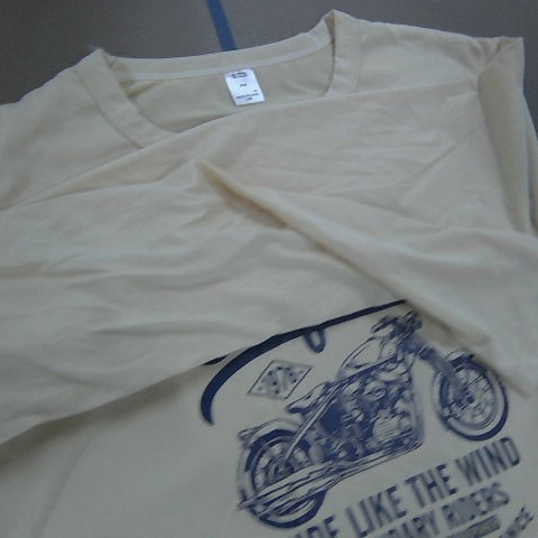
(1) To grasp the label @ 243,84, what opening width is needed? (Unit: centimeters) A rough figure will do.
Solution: 2
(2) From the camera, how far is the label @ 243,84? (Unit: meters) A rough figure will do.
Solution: 0.36
